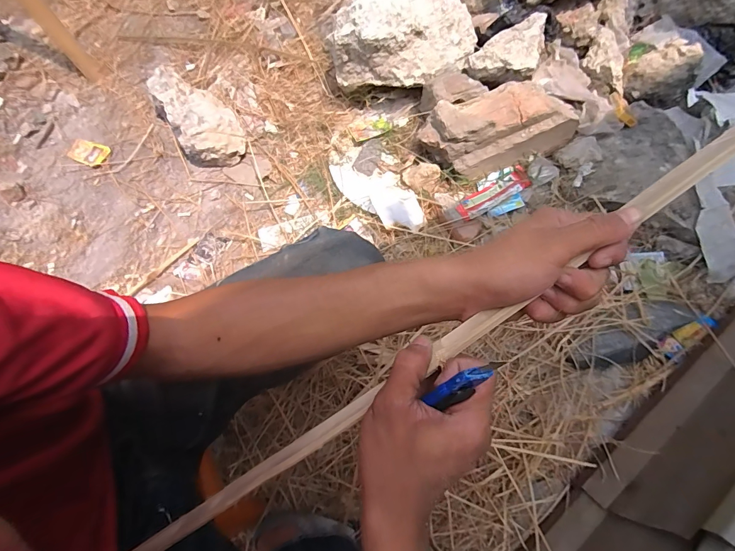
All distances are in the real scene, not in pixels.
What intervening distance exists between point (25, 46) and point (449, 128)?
1.214 metres

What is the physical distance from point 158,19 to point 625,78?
4.439 ft

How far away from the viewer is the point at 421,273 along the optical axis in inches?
10.30

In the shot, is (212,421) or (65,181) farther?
(65,181)

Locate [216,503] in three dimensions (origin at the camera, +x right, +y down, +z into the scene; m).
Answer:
(-0.120, 0.181, 0.288)

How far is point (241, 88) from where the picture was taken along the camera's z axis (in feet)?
3.424

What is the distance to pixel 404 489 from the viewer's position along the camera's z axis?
0.233 metres

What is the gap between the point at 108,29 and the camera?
1.095m

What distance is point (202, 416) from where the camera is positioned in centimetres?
44.5

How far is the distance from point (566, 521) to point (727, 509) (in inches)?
10.34

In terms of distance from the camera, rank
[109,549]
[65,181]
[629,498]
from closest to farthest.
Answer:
[109,549]
[629,498]
[65,181]

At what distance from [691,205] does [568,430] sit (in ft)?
1.996

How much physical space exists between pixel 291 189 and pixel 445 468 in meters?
0.849

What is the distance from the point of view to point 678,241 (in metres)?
0.874

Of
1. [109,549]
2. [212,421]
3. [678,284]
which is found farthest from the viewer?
[678,284]

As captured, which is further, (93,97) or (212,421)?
(93,97)

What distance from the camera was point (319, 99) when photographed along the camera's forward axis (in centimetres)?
103.4

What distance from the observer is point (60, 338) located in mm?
238

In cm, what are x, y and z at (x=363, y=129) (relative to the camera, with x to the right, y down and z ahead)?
(-1.1, -39.9, 99.3)

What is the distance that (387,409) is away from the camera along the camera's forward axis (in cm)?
24.6

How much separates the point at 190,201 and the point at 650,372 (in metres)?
1.148

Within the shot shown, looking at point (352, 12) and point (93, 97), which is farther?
point (93, 97)

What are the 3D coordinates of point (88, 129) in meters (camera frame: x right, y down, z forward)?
(-0.762, -0.398, 0.989)
